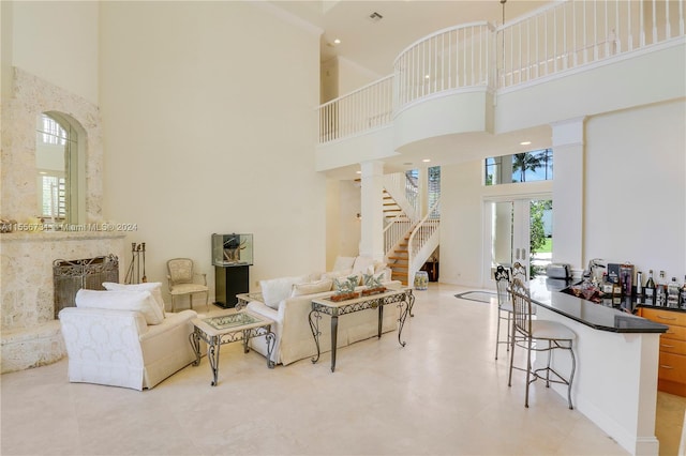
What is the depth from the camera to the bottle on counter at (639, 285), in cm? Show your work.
Edges: (640, 270), (639, 296)
Physical size across the view: about 29.6 cm
Size in pixels = sqrt((640 - 639)^2 + (296 - 270)^2) = 26 px
Focal length: about 340 px
Depth = focal length * physical size / size in pixels = 340 * 29.6 / 26 = 387.1 cm
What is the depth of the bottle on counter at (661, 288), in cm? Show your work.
Edges: (662, 270), (660, 306)
Physical size across the view: about 38.4 cm
Size in pixels = sqrt((662 - 660)^2 + (306 - 270)^2) = 36 px
Depth = focal length * physical size / size in pixels = 340 * 38.4 / 36 = 362.7 cm
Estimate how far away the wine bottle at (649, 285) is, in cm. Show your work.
Edges: (649, 269), (650, 305)
Physical size across the view: about 38.8 cm
Size in pixels = sqrt((650 - 649)^2 + (305 - 269)^2) = 36 px
Depth = focal length * physical size / size in pixels = 340 * 38.8 / 36 = 366.4 cm
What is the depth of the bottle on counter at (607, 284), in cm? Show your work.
Edges: (604, 271), (604, 297)
Physical size across the view: about 28.4 cm
Size in pixels = 297 - 271 = 26 px
Depth = focal length * physical size / size in pixels = 340 * 28.4 / 26 = 371.4 cm
